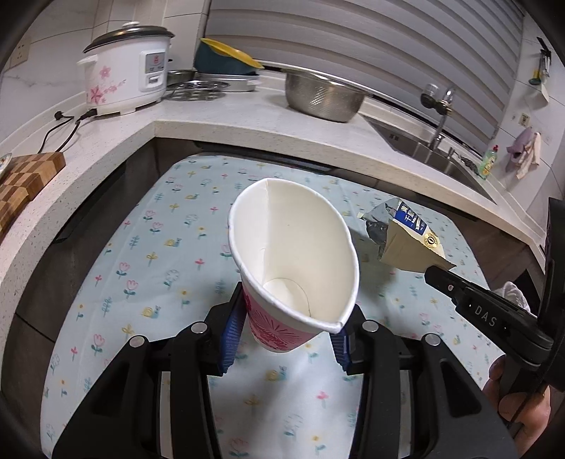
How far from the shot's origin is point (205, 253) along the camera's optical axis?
24.6 cm

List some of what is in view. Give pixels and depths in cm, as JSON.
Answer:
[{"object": "flowered cloth", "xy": [141, 247], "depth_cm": 23.0}, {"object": "paper cup", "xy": [293, 254], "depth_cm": 13.0}]

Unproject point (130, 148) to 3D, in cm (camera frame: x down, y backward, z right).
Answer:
(-14.4, -30.1, -27.5)

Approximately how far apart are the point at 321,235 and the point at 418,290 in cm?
24.0

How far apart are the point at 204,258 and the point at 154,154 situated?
333 mm

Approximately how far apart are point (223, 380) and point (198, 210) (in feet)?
0.74

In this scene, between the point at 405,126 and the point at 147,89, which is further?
the point at 405,126

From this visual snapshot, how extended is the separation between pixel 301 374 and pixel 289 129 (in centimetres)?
40.6

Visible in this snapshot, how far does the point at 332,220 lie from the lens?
108 millimetres

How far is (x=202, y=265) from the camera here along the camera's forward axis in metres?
0.23

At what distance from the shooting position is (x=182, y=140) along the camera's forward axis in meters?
0.39

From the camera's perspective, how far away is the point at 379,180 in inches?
17.27

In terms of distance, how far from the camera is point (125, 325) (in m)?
0.16

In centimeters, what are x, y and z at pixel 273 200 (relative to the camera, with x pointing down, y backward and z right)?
(-1.6, -11.8, -0.6)

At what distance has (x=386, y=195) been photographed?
436 mm

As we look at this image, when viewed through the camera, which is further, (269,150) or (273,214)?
(269,150)

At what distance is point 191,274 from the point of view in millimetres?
222
